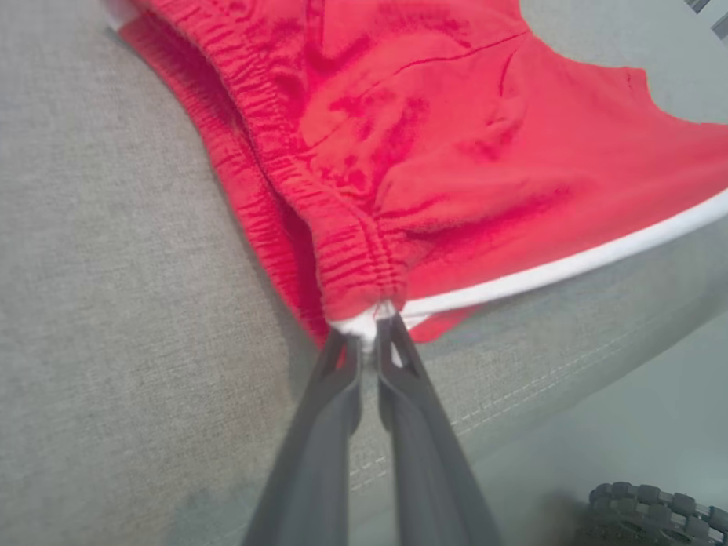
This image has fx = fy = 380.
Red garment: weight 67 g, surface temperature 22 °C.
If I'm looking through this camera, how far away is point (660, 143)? 22.8 cm.
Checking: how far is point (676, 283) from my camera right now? 25.2 cm.
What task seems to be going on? The gripper seems to be picking up or handling a piece of clothing.
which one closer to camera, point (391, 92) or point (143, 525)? Point (143, 525).
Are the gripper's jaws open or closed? Closed on the fabric
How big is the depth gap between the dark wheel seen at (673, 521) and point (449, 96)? 16.9 cm.
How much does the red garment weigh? The red garment weighs 67 g.
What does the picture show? A gripper holds the edge of a red garment with white trim on a grey fabric surface, with a dark, knobbly round object in the lower right corner.
